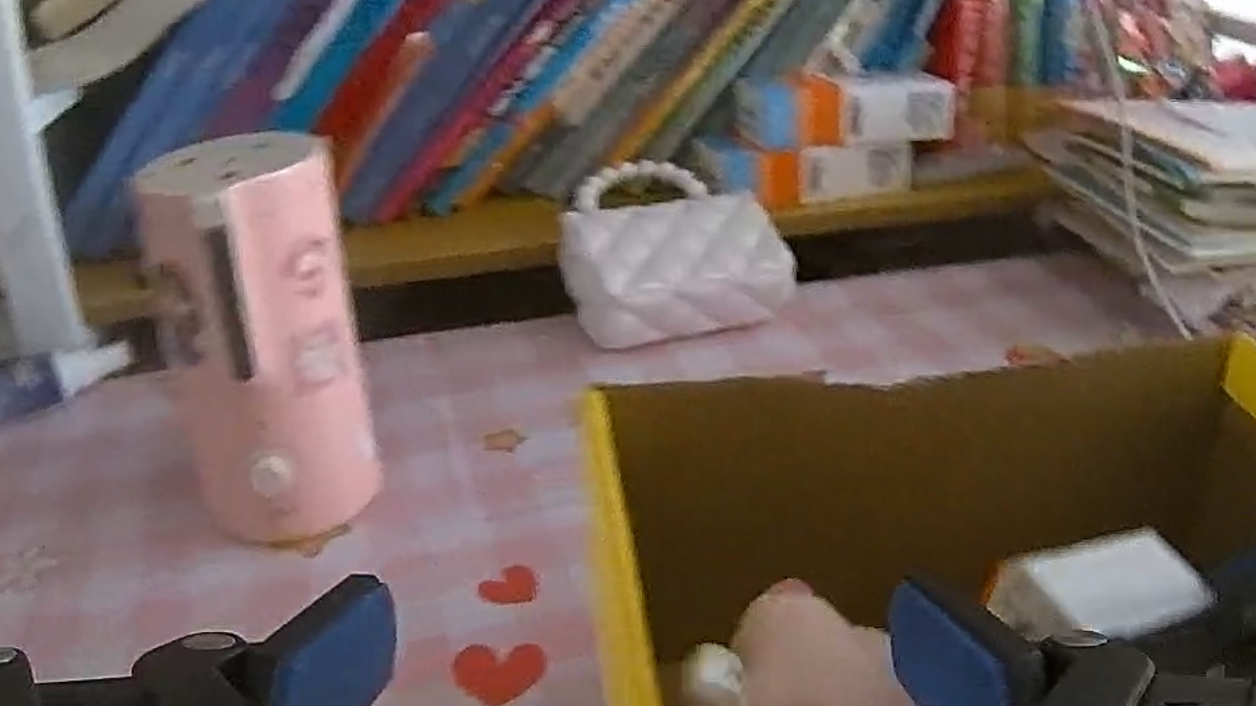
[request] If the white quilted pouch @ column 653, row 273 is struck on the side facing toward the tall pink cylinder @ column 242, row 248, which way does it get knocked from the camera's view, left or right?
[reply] Right
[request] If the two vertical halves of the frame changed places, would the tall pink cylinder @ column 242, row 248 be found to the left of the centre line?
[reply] No
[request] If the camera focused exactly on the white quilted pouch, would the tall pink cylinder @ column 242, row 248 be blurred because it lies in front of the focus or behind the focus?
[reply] In front of the focus
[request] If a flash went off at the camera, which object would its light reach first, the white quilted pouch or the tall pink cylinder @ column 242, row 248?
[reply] The tall pink cylinder
